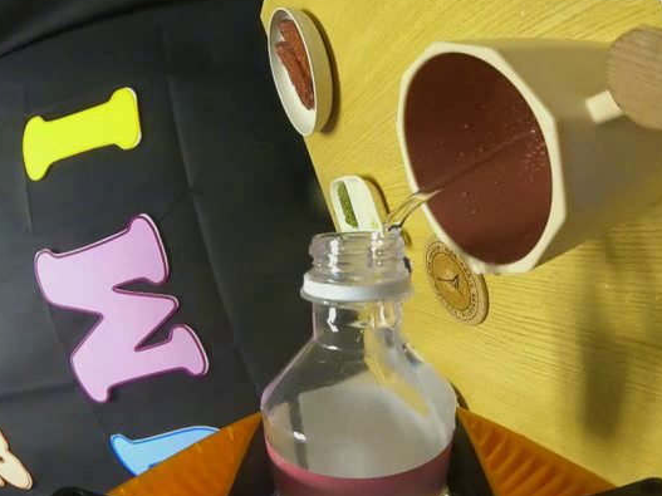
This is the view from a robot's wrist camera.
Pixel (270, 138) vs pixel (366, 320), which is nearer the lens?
Pixel (366, 320).

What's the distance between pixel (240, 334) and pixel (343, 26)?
Around 23.1 in.

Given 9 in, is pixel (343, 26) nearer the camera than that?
No.

